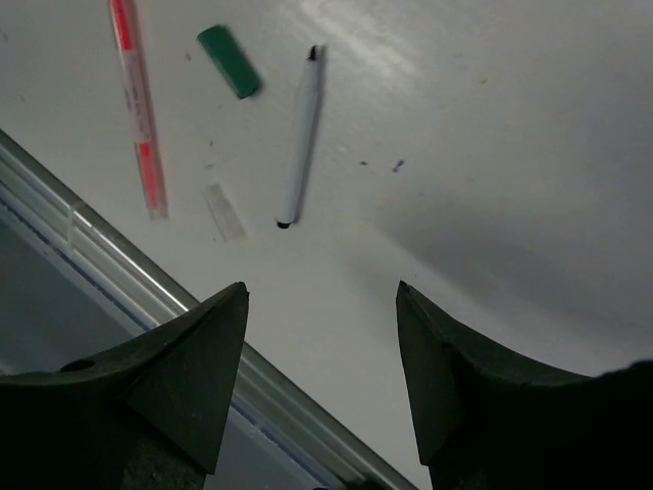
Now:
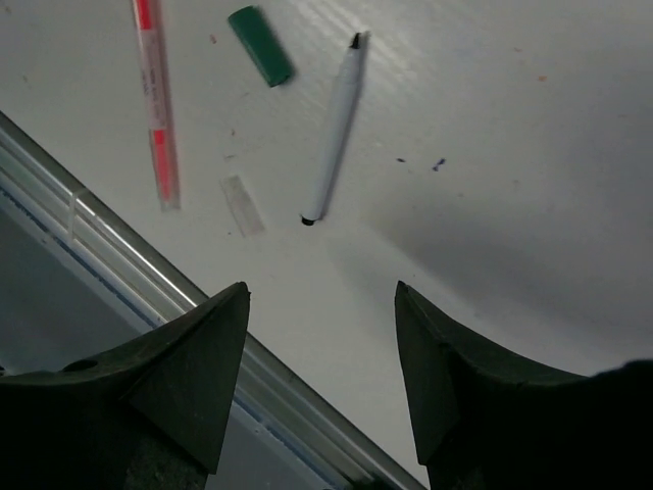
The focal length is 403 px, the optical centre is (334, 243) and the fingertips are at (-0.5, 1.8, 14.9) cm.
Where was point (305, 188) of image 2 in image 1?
[279, 193]
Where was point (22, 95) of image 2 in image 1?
[21, 114]
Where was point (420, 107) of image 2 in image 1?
[378, 113]
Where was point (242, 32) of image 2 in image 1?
[211, 49]
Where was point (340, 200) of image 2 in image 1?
[312, 203]
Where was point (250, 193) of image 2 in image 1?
[230, 199]
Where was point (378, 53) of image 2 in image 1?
[335, 64]
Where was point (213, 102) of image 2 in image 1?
[191, 115]
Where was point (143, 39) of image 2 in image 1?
[124, 59]
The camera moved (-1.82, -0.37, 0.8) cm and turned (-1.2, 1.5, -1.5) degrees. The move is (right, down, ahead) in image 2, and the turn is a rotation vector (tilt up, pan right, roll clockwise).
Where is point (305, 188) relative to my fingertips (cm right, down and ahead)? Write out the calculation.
Match in image 1: (279, 193)
Lens distortion: small
Corrected for the turn = (279, 193) rotated by (1.2, -1.5, 1.5) degrees = (269, 183)
Parallax in x = 269 - 305 = -36 px
Pixels from centre = 269 - 334 = -65 px
Depth = (focal length * move right - pixels from centre * move ahead) / parallax = (403 * (-1.82) - (-65) * 0.8) / (-36) = (-733.46 - (-52)) / (-36) = -681.46 / (-36) = 18.9 cm
Right of the camera = (x - centre x) * depth / focal length = (305 - 334) * 18.9 / 403 = -1.4 cm
Down from the camera = (y - centre y) * depth / focal length = (188 - 243) * 18.9 / 403 = -2.6 cm
From the fingertips = (right, down, depth) - fingertips = (-1.4, -2.6, 18.9) - (-0.5, 1.8, 14.9) = (-0.9, -4.4, 4.0) cm
Would the fingertips close on that exact spot? no
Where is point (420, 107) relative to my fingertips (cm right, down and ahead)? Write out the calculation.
Match in image 1: (378, 113)
Lens distortion: small
Corrected for the turn = (378, 113) rotated by (1.2, -1.5, 1.5) degrees = (371, 105)
Parallax in x = 371 - 420 = -49 px
Pixels from centre = 371 - 334 = 37 px
Depth = (focal length * move right - pixels from centre * move ahead) / parallax = (403 * (-1.82) - 37 * 0.8) / (-49) = (-733.46 - 29.6) / (-49) = -763.06 / (-49) = 15.6 cm
Right of the camera = (x - centre x) * depth / focal length = (420 - 334) * 15.6 / 403 = 3.3 cm
Down from the camera = (y - centre y) * depth / focal length = (107 - 243) * 15.6 / 403 = -5.3 cm
From the fingertips = (right, down, depth) - fingertips = (3.3, -5.3, 15.6) - (-0.5, 1.8, 14.9) = (3.8, -7.1, 0.7) cm
Would the fingertips close on that exact spot? no
